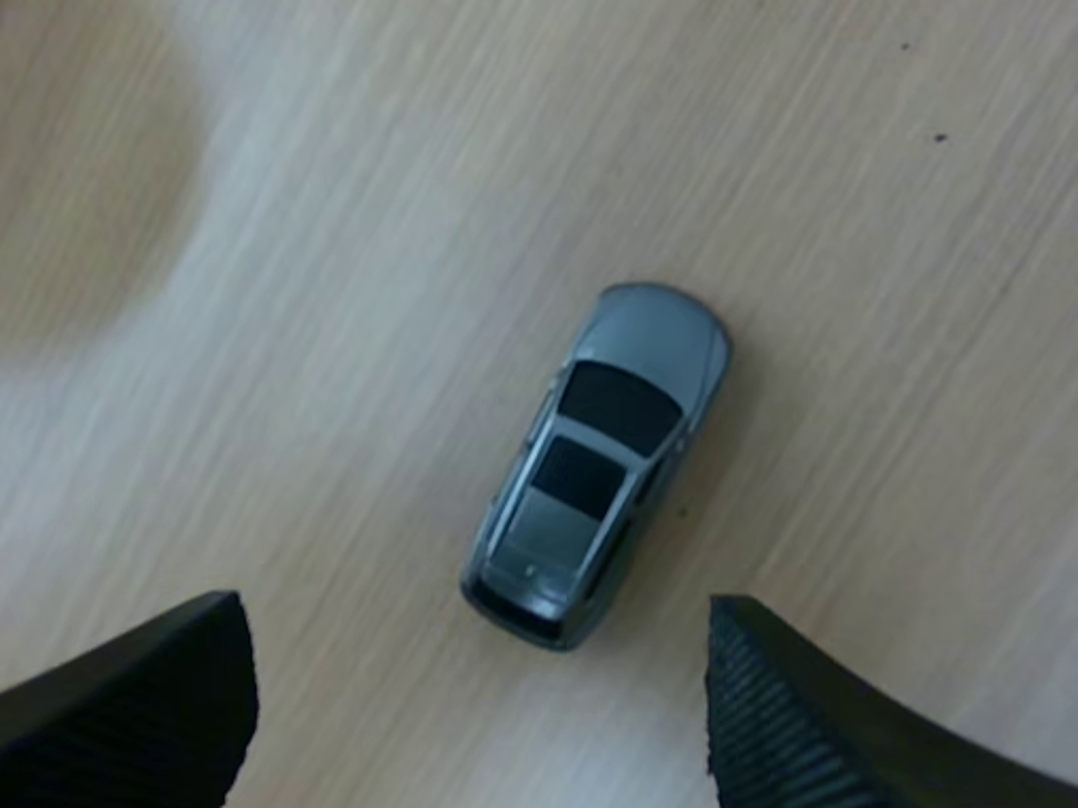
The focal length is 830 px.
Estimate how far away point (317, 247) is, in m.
0.174
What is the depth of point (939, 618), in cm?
13.9
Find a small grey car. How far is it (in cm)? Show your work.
Pixel: (595, 463)
Edges: (511, 628), (683, 292)
Size in pixels = √((683 − 511)² + (628 − 292)²) = 377 px
Real size ≈ 6.4 cm
Distance = focal length × real size / size in pixels = 830 × 6.4 / 377 = 14.1 cm
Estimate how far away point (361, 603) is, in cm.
16.6
